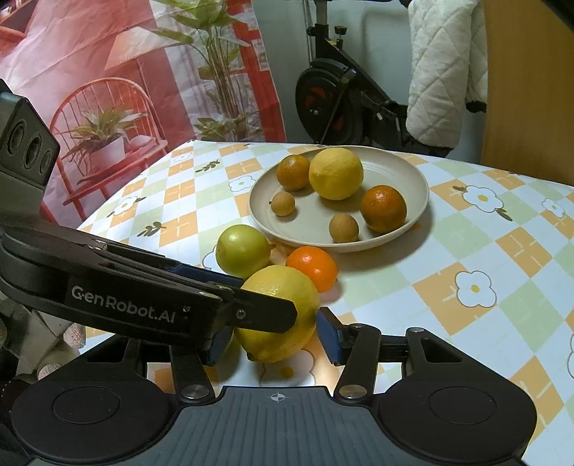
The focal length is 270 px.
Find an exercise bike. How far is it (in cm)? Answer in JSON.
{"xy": [341, 105], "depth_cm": 104.9}
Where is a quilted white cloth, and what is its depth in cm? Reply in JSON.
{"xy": [443, 81], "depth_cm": 45.3}
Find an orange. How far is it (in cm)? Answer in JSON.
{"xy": [311, 261], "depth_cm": 19.9}
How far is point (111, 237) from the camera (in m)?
0.36
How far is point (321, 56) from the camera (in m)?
0.96
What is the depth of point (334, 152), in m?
0.26
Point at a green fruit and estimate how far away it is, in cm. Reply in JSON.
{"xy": [242, 250], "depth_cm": 21.7}
